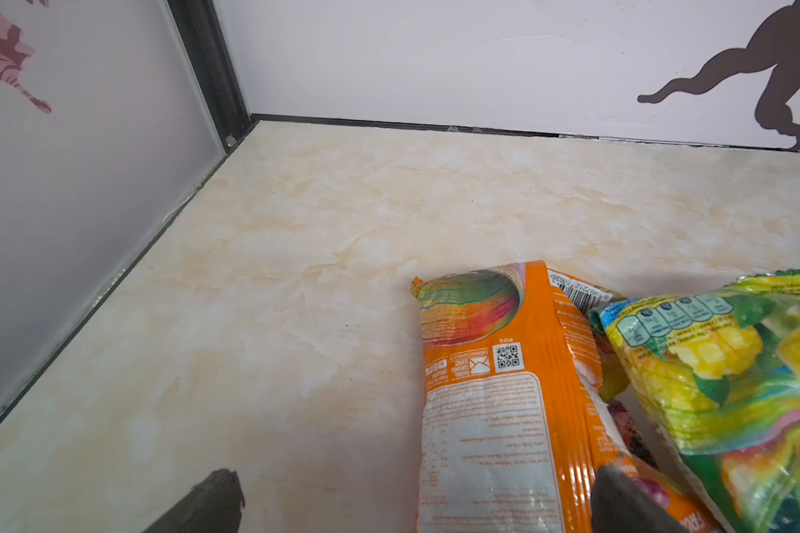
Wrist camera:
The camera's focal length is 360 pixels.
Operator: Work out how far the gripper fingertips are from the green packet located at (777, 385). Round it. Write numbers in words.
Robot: Thirteen centimetres
